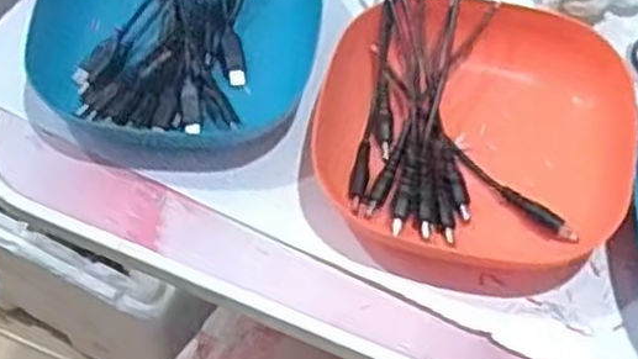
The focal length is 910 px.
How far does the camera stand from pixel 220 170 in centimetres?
43.1

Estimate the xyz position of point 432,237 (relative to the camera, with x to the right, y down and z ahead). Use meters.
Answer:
(0.050, 0.026, 0.411)

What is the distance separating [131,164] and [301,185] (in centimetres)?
8.2

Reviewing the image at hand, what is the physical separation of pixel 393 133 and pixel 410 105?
0.055ft

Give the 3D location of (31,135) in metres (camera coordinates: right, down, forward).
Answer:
(-0.141, -0.022, 0.440)

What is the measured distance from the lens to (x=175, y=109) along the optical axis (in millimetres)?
436

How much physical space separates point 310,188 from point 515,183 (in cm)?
9.4

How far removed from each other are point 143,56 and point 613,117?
224mm

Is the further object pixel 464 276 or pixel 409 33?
pixel 409 33

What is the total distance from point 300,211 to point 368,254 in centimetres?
3.8

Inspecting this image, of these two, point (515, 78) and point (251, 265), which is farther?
point (515, 78)

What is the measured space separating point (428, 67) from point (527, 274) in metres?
0.110

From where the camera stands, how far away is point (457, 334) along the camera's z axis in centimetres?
39.1

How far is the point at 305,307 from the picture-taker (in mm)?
397

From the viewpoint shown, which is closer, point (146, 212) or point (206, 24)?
point (146, 212)

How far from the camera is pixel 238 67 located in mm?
457

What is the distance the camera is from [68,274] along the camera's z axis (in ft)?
2.374

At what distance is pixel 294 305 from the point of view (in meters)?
0.398

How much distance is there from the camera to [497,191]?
42.4 centimetres

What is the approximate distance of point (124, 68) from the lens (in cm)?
44.9

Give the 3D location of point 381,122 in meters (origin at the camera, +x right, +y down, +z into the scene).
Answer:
(0.029, -0.027, 0.440)
